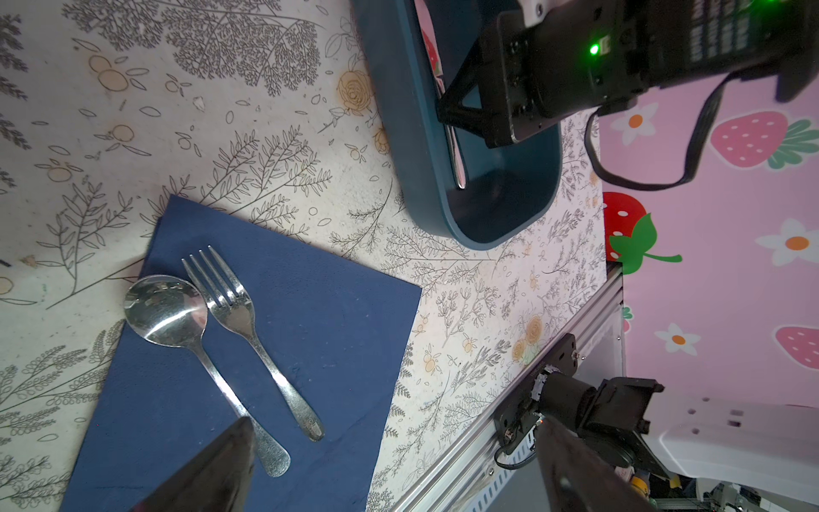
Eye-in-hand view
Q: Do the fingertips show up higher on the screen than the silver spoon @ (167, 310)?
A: No.
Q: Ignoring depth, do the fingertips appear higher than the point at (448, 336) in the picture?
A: No.
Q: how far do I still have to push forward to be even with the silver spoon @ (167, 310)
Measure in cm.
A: Something like 7.6 centimeters.
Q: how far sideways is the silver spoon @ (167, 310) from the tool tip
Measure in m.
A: Close to 0.129 meters to the left.
